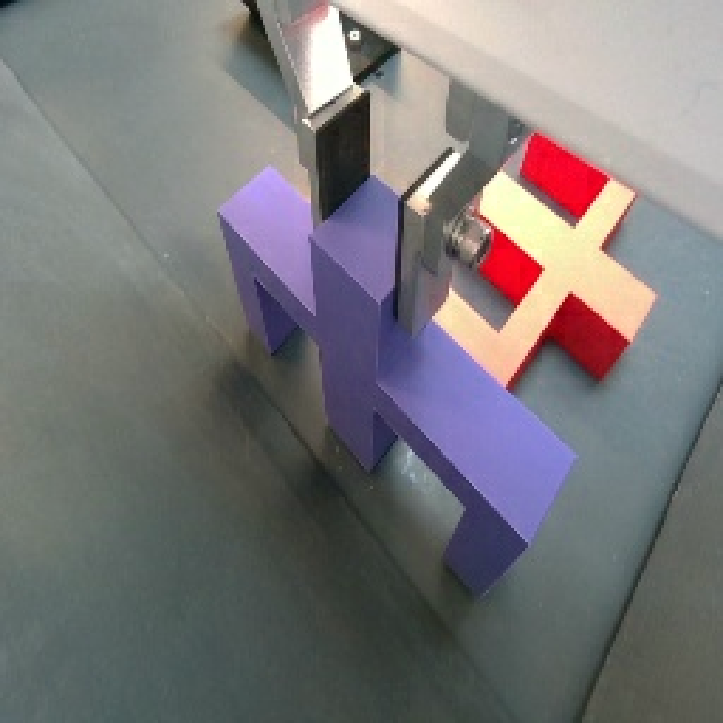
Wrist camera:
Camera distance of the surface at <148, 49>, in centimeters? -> 35.0 centimeters
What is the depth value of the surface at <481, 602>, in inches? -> 7.6 inches
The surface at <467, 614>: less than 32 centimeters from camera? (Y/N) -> Y
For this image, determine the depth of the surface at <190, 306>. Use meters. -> 0.241 meters
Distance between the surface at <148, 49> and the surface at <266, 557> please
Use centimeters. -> 34.0 centimeters
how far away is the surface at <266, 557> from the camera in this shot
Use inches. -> 5.9 inches
